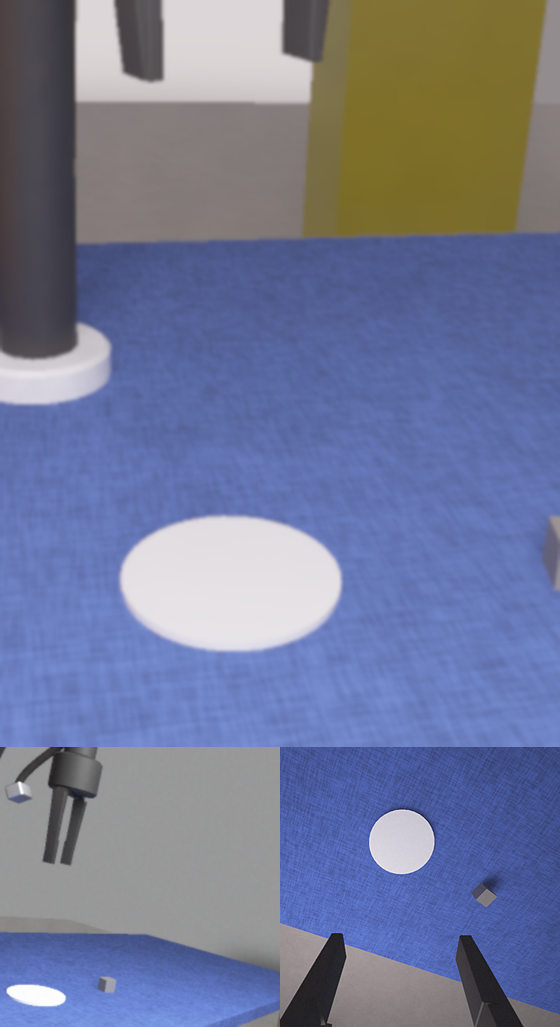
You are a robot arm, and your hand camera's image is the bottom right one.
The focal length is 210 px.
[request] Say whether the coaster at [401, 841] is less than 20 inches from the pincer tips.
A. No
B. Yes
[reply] B. Yes
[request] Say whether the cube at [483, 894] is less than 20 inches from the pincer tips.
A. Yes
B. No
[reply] A. Yes
